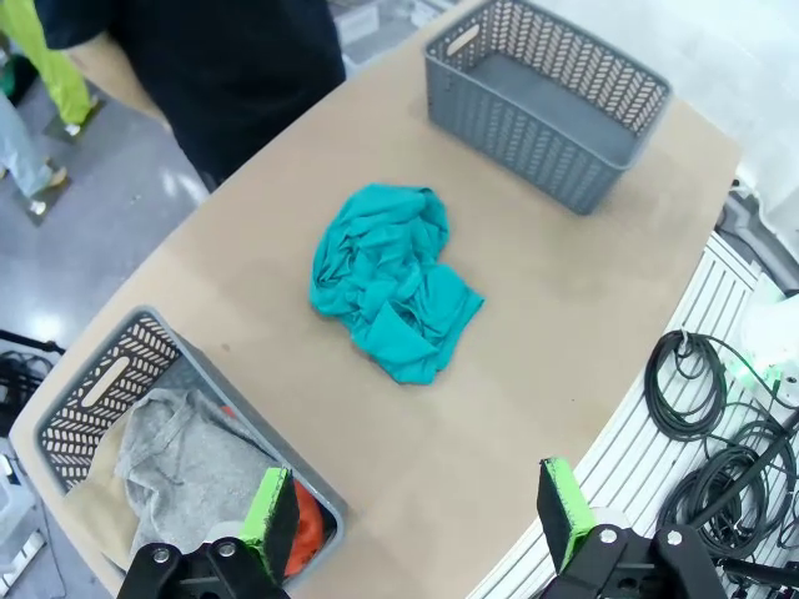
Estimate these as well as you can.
Query: Which is farther from the spot the photo was taken from, the teal cloth T-shirt near (x=403, y=305) or the grey garment near (x=192, y=467)?
Result: the teal cloth T-shirt
Query: Before I do anything, I need to know how wide the teal cloth T-shirt near (x=403, y=305) is.
Result: 20.0 cm
Query: how far is the grey garment near (x=192, y=467) from the teal cloth T-shirt near (x=403, y=305) in real life
Result: 27.5 cm
